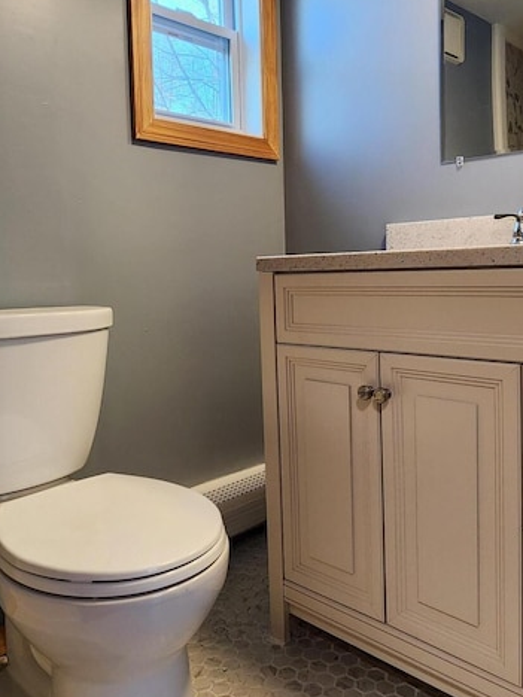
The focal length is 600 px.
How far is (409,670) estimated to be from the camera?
115 centimetres

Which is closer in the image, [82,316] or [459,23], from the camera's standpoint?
[82,316]

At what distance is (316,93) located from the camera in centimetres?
182

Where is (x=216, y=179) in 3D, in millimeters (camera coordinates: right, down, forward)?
(-134, -513, 1762)

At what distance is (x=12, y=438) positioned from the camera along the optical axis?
1149mm

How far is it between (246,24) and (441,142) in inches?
31.3

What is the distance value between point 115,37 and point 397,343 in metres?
1.08

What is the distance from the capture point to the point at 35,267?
138cm

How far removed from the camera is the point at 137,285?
5.22ft

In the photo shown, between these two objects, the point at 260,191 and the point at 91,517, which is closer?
the point at 91,517

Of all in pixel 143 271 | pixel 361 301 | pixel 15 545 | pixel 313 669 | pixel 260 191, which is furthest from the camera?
pixel 260 191

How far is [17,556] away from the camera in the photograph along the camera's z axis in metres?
0.86

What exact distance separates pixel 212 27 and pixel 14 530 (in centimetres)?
157

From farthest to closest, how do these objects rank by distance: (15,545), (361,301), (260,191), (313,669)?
(260,191) → (313,669) → (361,301) → (15,545)

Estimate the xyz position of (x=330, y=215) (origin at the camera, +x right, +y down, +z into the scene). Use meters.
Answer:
(0.22, -0.42, 1.85)

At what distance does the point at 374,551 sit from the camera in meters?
1.15

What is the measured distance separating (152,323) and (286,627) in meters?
0.81

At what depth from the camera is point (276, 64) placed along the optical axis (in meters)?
1.89

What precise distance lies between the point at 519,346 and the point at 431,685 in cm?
70

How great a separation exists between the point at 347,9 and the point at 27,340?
4.39 ft

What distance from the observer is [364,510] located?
1159mm

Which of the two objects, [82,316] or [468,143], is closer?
[82,316]

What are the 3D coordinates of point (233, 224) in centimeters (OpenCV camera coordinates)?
(-9, -39, 182)
